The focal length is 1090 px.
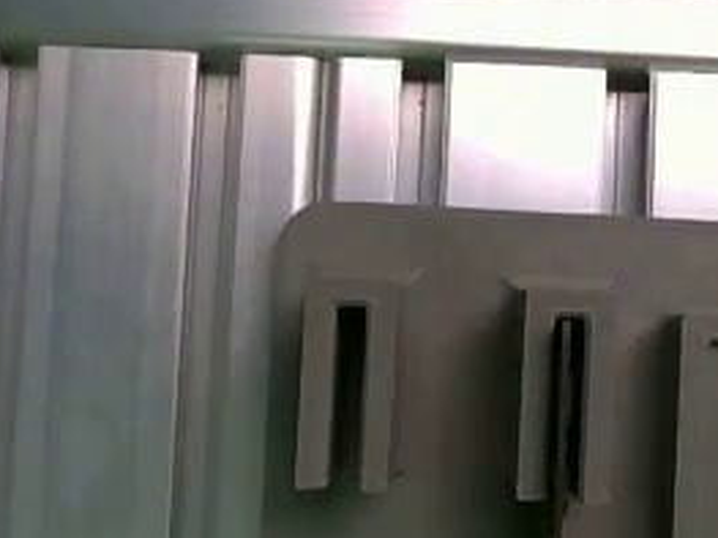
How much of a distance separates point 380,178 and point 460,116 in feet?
0.063

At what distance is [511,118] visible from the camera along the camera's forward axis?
0.205 meters

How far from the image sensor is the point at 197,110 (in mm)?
211

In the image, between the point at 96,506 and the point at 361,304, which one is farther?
the point at 96,506

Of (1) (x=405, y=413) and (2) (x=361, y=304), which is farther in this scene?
(1) (x=405, y=413)

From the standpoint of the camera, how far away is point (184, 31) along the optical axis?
210 millimetres

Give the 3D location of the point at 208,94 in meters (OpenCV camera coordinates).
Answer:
(-0.029, -0.034, 0.211)

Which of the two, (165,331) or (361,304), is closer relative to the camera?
(361,304)

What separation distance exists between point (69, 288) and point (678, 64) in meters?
0.124

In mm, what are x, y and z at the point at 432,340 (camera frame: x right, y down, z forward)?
(14, 13, 200)

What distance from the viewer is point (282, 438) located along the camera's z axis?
20.3 centimetres

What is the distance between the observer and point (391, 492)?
0.655 ft

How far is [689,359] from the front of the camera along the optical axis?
0.186m

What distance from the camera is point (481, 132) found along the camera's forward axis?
20.6 cm

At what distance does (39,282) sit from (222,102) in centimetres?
4.9

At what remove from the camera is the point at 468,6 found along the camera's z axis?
20.7cm

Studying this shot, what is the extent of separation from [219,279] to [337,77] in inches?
1.75

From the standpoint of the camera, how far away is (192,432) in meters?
0.207

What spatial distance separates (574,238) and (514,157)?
2.0 centimetres

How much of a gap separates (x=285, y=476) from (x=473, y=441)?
0.035 metres

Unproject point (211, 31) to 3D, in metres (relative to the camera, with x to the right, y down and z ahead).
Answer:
(-0.028, -0.045, 0.210)
